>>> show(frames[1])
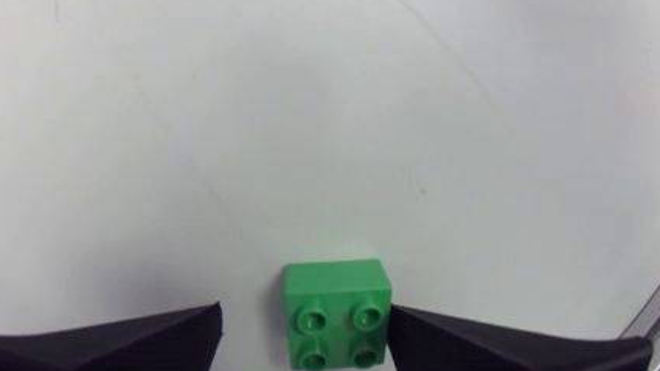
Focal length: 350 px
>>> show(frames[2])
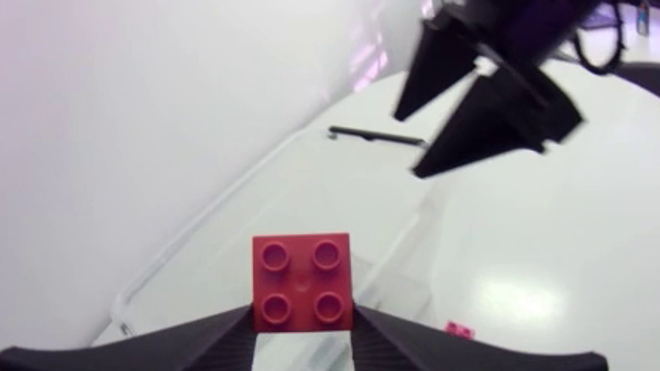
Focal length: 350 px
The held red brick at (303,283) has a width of 2.9 cm.
